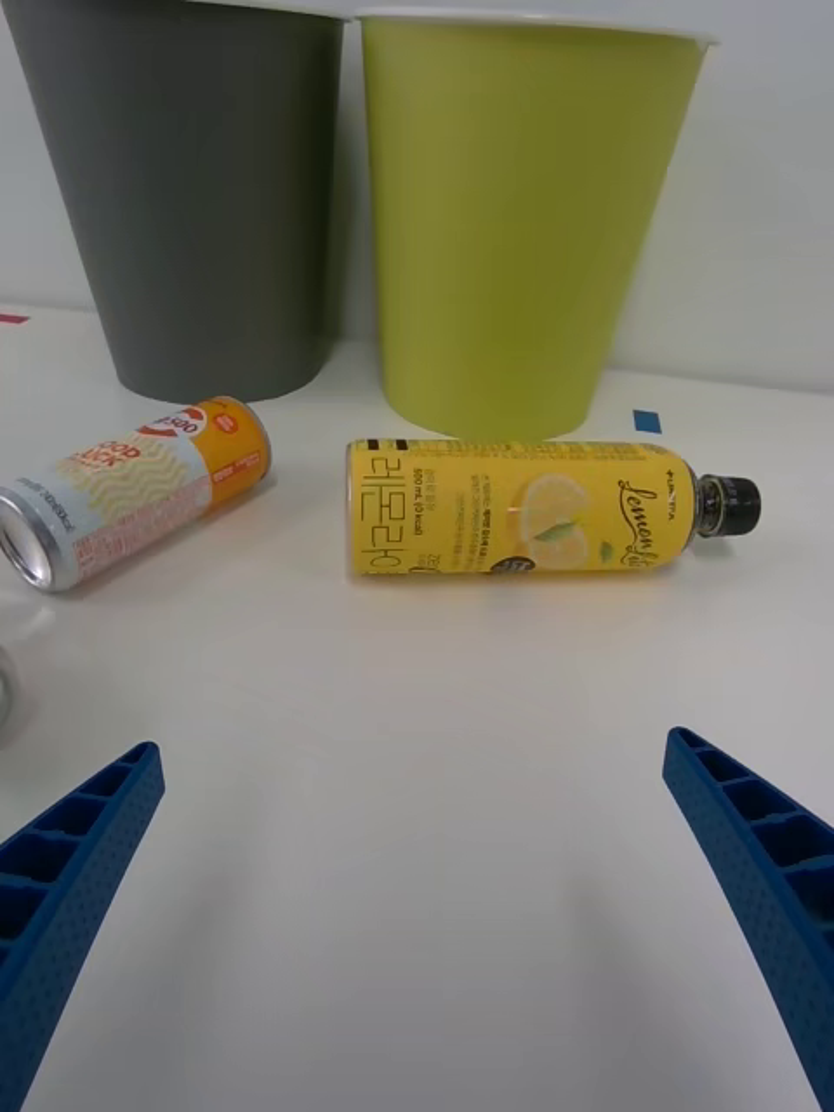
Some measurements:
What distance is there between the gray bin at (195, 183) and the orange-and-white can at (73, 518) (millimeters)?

Around 226 millimeters.

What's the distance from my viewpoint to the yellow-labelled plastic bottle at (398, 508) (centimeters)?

29.8 centimeters, roughly.

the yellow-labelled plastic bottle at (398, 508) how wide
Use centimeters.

Around 6.0 centimeters, I'd say.

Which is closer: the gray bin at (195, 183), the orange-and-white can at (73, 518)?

The orange-and-white can sits closer.

